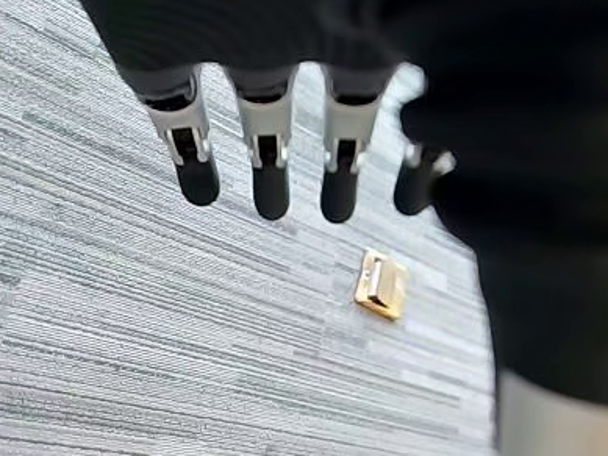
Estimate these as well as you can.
Question: Does the camera see the surface at (13,356) at a greater distance than the surface at (377,263)? Answer yes or no.
Answer: No.

Question: Does the camera see the surface at (161,395) at a greater distance than the surface at (318,400)? Answer yes or no.
Answer: No.

Question: Guess how far the surface at (368,356) is from the lens. Use centimetres.
Answer: 82.9

